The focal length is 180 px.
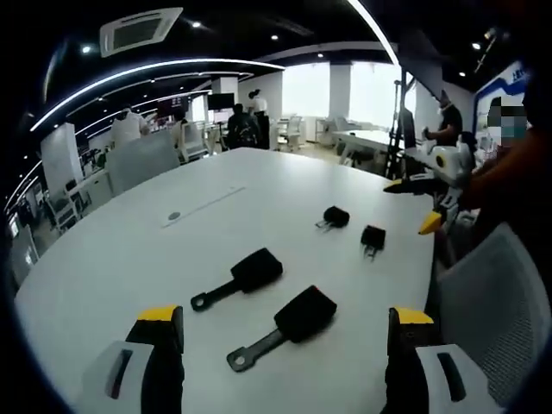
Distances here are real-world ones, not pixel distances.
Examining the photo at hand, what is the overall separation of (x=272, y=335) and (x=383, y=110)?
484.0cm

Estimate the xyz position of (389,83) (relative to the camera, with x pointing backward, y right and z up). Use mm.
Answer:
(-2896, 2520, 3260)

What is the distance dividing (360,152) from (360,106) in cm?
237.1

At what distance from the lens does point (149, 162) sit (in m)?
0.780

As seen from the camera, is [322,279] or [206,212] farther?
[206,212]

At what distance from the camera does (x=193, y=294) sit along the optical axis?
0.827 ft

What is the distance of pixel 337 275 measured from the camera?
0.284 meters

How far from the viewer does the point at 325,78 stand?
147.93 inches

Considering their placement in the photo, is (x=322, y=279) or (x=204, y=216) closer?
(x=322, y=279)

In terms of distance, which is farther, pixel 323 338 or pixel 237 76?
pixel 237 76

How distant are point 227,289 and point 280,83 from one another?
6.072 metres

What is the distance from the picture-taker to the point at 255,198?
0.508m

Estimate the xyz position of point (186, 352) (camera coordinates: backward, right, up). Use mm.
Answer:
(-170, -130, -178)

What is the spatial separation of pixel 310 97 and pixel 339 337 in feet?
17.979

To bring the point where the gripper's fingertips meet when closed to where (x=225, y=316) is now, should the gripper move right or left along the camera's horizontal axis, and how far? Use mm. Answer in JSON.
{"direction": "left", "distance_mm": 87}

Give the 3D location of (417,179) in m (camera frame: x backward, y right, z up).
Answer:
(-0.287, 0.267, 0.079)

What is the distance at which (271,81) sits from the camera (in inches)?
182.42

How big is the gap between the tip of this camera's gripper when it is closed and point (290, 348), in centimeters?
12.7

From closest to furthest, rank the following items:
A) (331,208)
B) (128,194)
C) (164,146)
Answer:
(331,208), (128,194), (164,146)

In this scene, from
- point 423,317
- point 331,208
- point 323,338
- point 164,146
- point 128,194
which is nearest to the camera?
point 423,317

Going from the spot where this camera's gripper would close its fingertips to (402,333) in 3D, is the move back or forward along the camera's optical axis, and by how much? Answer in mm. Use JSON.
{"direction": "back", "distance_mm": 53}

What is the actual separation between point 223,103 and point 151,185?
344.1cm

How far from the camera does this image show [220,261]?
314mm

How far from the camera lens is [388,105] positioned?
10.518 ft

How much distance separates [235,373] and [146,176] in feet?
3.336

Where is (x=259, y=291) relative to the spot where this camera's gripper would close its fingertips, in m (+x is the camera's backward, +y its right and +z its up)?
(-0.149, -0.041, -0.051)

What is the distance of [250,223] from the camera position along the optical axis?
40.9 cm
